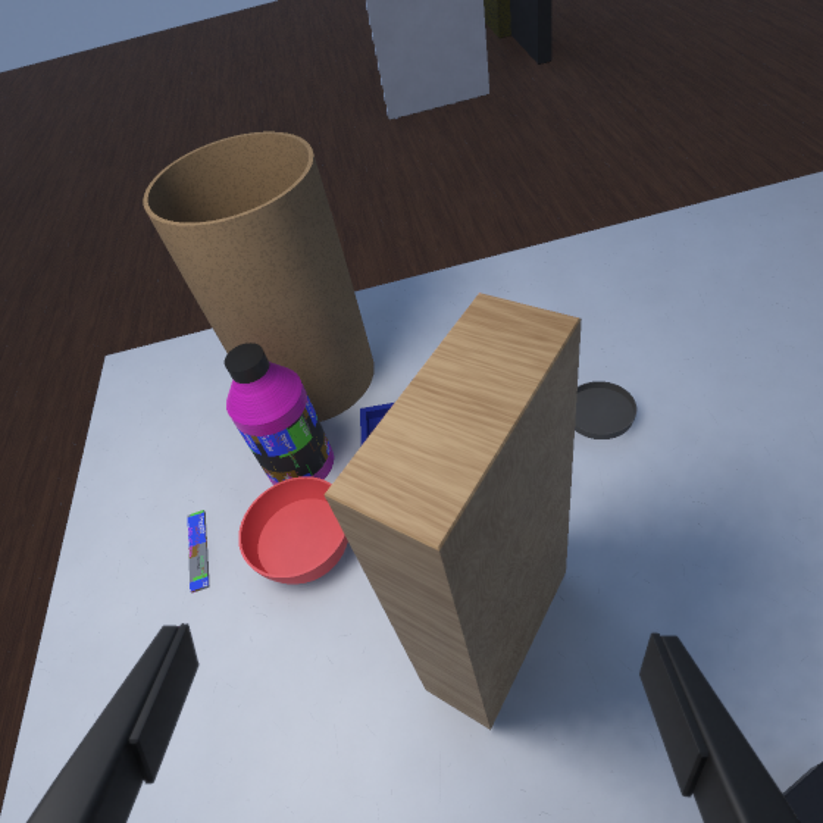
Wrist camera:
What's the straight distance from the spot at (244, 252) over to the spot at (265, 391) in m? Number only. 0.101
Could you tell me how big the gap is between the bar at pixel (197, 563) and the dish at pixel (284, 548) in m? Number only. 0.040
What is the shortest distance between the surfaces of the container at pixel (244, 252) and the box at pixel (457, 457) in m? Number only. 0.205
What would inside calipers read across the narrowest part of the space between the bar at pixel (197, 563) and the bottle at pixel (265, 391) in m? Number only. 0.062
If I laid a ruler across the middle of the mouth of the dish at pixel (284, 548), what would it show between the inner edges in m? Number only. 0.085
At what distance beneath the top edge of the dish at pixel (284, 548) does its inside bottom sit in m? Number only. 0.023
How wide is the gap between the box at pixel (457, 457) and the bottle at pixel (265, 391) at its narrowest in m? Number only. 0.169
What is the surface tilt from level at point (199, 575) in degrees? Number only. 2
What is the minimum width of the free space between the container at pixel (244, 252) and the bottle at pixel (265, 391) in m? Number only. 0.013
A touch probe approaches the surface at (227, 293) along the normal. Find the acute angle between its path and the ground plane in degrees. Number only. 0
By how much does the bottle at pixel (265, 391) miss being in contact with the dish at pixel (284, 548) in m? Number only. 0.005
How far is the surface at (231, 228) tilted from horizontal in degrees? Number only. 89
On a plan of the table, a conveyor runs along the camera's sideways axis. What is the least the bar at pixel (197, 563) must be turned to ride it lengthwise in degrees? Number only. 74
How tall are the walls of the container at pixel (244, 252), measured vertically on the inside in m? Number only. 0.220
